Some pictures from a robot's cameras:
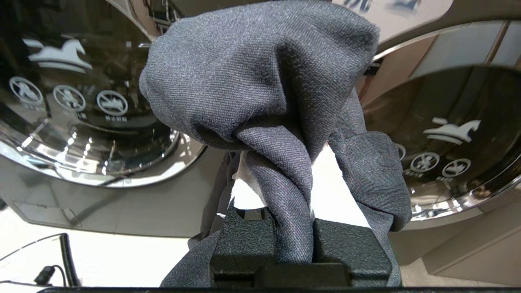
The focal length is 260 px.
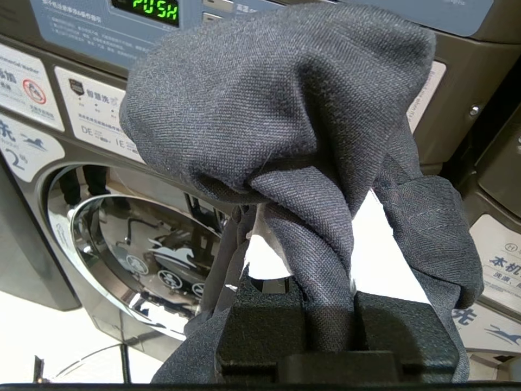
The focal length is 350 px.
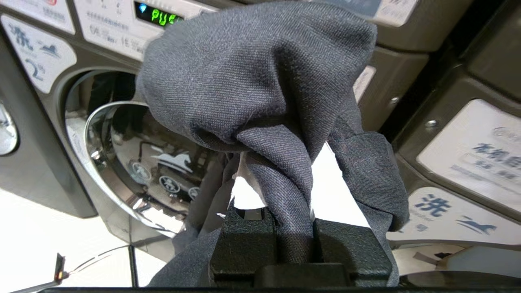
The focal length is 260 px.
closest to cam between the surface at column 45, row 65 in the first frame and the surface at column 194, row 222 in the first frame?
surface at column 45, row 65 in the first frame
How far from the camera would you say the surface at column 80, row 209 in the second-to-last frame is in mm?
644
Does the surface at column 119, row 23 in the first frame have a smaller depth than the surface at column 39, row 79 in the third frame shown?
Yes.
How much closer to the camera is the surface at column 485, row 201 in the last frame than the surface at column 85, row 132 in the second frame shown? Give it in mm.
141
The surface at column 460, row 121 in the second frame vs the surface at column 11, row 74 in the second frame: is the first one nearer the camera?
Yes.
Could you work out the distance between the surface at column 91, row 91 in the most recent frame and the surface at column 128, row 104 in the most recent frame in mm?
73
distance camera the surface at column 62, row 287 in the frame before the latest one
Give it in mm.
1074
